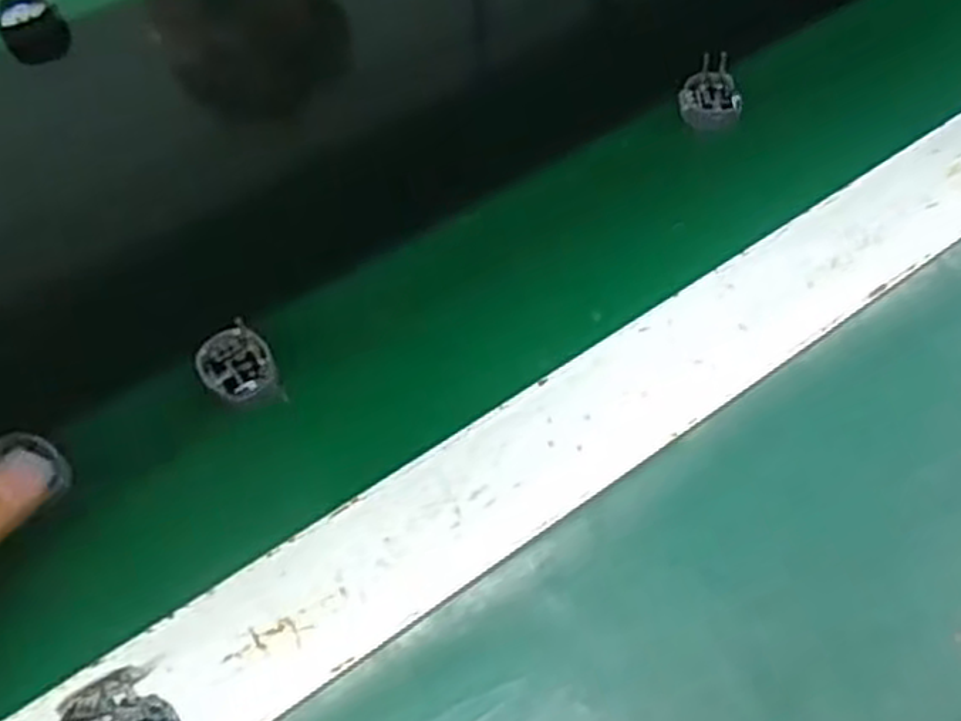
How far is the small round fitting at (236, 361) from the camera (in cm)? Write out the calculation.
Edges: (215, 333), (258, 399)
Real span ~ 3.0 cm
Span in the image = sqrt((258 - 215)**2 + (399 - 333)**2) = 79 px
Focal length ~ 980 px
Distance = focal length * real span / span in the image = 980 * 3.0 / 79 = 37.2 cm
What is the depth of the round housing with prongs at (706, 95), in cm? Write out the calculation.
Edges: (709, 51), (709, 130)
Real span ~ 3.7 cm
Span in the image = 130 - 51 = 79 px
Distance = focal length * real span / span in the image = 980 * 3.7 / 79 = 45.9 cm
